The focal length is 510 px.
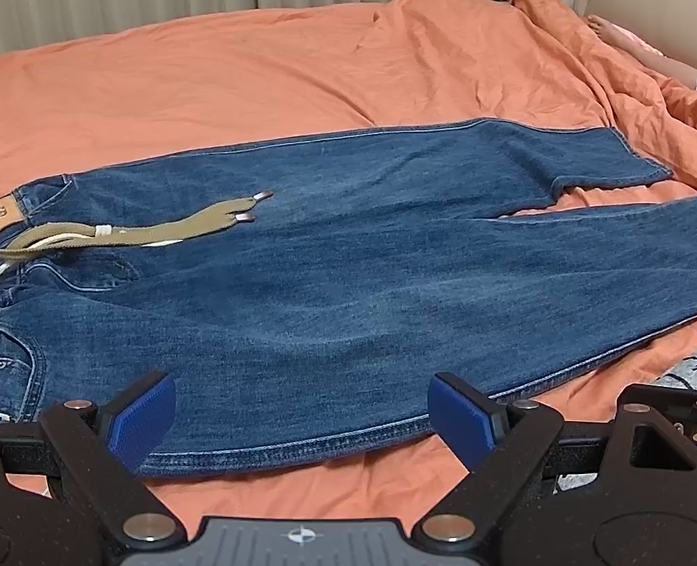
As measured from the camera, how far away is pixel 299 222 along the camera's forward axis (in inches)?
20.40

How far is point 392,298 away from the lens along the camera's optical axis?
1.379 feet

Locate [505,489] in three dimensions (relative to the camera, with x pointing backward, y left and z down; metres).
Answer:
(-0.073, -0.025, 0.032)

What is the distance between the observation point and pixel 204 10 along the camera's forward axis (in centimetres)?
142.2

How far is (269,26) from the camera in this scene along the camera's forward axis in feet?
3.155

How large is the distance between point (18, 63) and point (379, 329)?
38.03 inches

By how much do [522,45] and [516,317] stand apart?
66.4 cm

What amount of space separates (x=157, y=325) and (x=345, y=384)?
0.144 meters

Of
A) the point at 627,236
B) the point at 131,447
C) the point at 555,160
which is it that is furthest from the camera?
the point at 555,160

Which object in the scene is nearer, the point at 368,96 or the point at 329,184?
the point at 329,184

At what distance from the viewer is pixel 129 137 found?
1.967 feet

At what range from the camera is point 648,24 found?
1.188 meters

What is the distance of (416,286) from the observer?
43.2 cm

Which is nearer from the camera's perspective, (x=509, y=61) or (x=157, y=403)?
(x=157, y=403)

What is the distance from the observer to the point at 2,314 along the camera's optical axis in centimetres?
33.6

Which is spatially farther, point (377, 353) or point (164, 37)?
point (164, 37)

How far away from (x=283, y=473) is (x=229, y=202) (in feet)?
1.019

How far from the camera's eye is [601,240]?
50.7 centimetres

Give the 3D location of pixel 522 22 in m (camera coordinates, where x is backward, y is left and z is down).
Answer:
(-0.928, -0.376, -0.536)

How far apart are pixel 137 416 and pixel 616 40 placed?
1.617 meters

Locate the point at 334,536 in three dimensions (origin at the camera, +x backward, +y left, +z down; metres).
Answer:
(-0.062, 0.001, 0.034)

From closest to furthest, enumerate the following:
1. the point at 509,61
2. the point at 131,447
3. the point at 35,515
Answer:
1. the point at 35,515
2. the point at 131,447
3. the point at 509,61

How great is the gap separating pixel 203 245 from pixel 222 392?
174 millimetres
